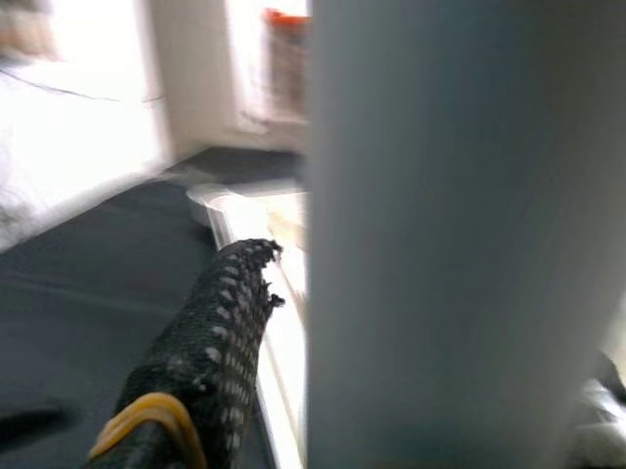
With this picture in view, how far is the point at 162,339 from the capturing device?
0.215 ft

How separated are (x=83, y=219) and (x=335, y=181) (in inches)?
21.77

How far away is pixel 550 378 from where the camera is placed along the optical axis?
0.065m

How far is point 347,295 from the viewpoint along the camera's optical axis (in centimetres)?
6.6

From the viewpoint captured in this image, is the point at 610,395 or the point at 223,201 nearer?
the point at 610,395

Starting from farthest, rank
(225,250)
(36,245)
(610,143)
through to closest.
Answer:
(36,245)
(225,250)
(610,143)

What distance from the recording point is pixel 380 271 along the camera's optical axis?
0.063 m

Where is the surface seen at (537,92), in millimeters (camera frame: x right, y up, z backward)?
(28, 18, -50)

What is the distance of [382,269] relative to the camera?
0.205ft

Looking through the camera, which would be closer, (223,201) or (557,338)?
(557,338)

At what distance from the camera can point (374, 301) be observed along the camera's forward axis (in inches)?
2.54

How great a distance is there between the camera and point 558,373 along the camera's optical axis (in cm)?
6.5

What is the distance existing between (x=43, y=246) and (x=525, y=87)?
1.735 feet

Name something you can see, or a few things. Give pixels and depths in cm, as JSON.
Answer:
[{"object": "leg", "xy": [439, 243], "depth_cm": 5.9}]

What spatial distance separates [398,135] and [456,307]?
0.028 m

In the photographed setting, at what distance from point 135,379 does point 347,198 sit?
0.044m

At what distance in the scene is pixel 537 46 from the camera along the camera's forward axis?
0.048 meters

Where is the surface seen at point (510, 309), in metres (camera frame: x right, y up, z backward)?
(0.030, -0.012, -0.060)
